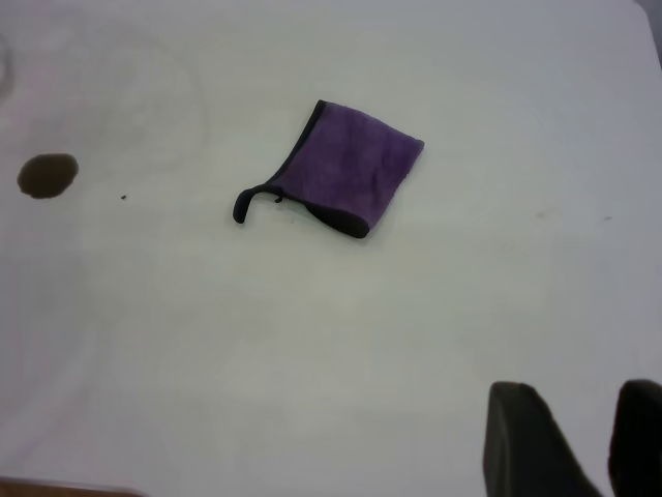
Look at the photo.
Distance of point (36, 387) from the lens? (in centimetres) Roughly is fine. Just the number. Answer: 47
Compared with point (409, 79), is point (250, 364) closer to the camera? Answer: yes
How far apart, point to point, are point (203, 82) and point (160, 201)? (in centimetres) Roughly is fine. Just the number. Answer: 14
Which is farther out, point (503, 298) or point (203, 82)? Answer: point (203, 82)
What distance separates point (160, 201) from the camera? (in centimetres) Roughly is fine. Just the number. Answer: 56
In this image, is point (50, 71) over 50 centimeters away from the camera? Answer: yes
